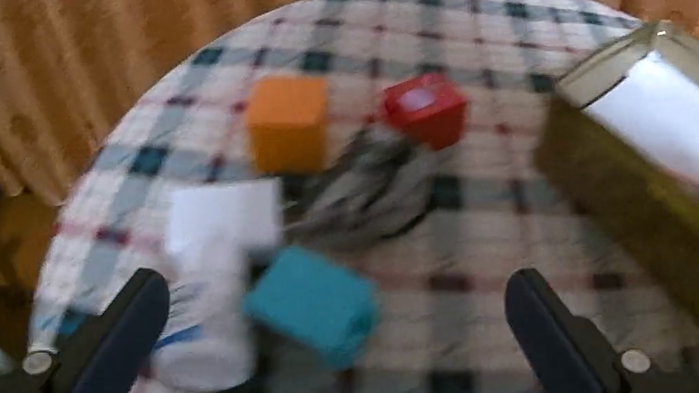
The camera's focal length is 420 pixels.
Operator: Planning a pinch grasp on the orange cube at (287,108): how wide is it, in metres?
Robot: Approximately 0.039 m.
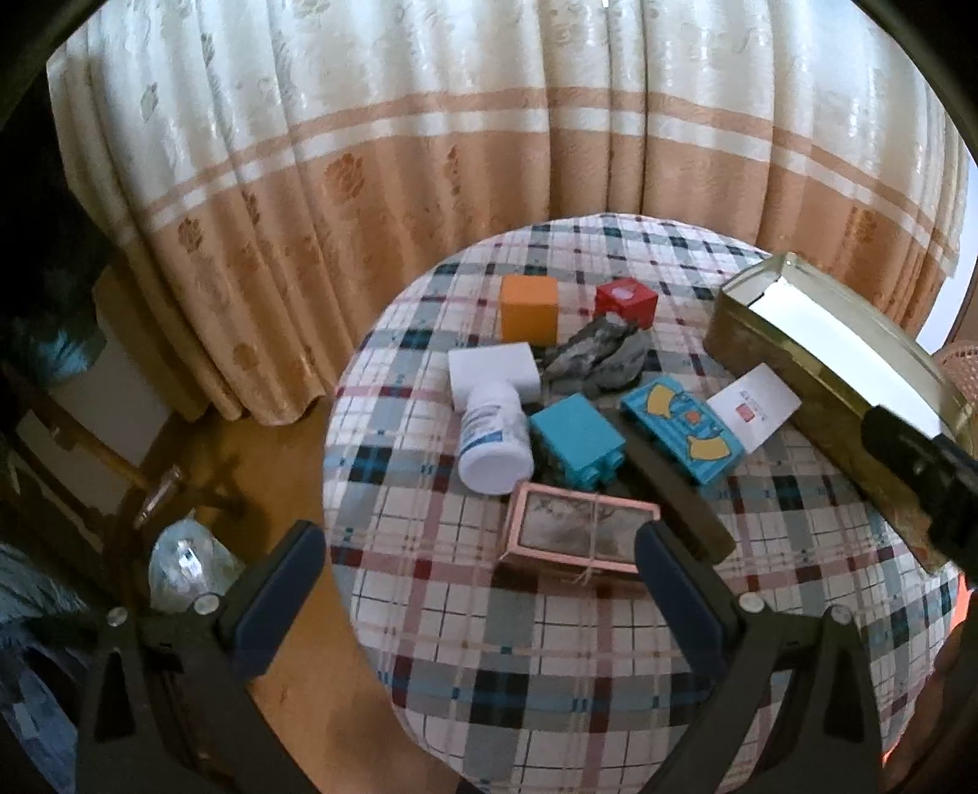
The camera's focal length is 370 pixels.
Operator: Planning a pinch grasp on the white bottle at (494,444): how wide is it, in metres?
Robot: Approximately 0.033 m.
